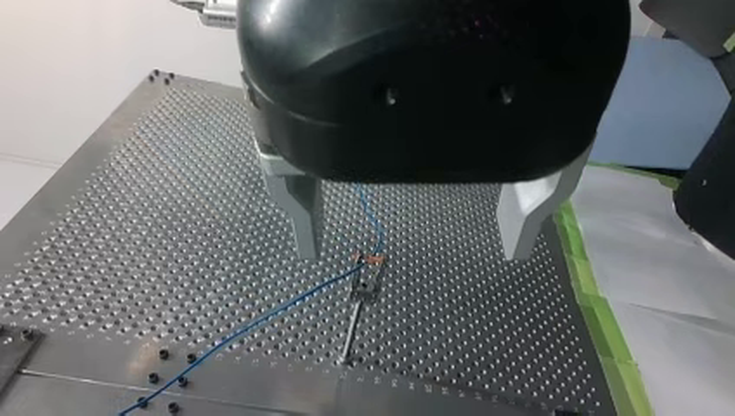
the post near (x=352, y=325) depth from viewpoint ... 58.1 centimeters
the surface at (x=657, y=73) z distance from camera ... 133.9 centimeters
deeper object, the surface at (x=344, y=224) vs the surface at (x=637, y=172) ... the surface at (x=637, y=172)
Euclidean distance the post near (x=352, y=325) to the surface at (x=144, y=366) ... 22.4 centimeters
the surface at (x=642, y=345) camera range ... 73.5 centimeters
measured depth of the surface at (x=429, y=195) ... 92.2 centimeters
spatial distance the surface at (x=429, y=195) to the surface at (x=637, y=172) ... 53.5 centimeters
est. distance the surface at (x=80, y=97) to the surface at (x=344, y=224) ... 125.5 centimeters
